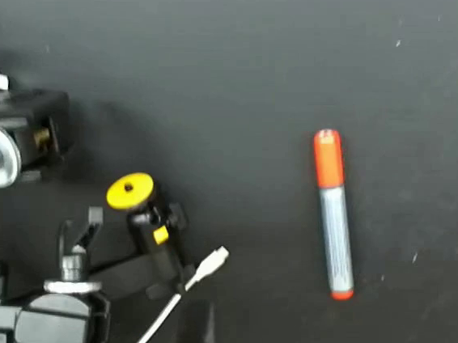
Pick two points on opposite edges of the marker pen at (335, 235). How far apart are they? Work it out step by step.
Real size ≈ 13.1 cm
Opposite edges: (325, 129), (342, 300)
Size in pixels = √((342 - 325)² + (300 - 129)²) = 172 px
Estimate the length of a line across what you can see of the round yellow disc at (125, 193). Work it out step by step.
Real size ≈ 3.4 cm
Opposite edges: (106, 200), (153, 184)
Size in pixels = √((153 - 106)² + (200 - 184)²) = 50 px
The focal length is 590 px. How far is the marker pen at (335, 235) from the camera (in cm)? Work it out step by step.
Distance from the camera = focal length · real size / size in pixels = 590 · 13.1 / 172 = 44.9 cm
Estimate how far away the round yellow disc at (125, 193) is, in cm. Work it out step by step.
Distance from the camera = focal length · real size / size in pixels = 590 · 3.4 / 50 = 40.1 cm
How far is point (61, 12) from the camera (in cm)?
39.8
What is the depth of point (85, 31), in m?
0.402
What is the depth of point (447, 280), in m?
0.459
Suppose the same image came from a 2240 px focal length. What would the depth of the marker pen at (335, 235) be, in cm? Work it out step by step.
Distance from the camera = focal length · real size / size in pixels = 2240 · 13.1 / 172 = 170.6 cm
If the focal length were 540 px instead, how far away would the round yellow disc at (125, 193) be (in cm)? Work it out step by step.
Distance from the camera = focal length · real size / size in pixels = 540 · 3.4 / 50 = 36.7 cm
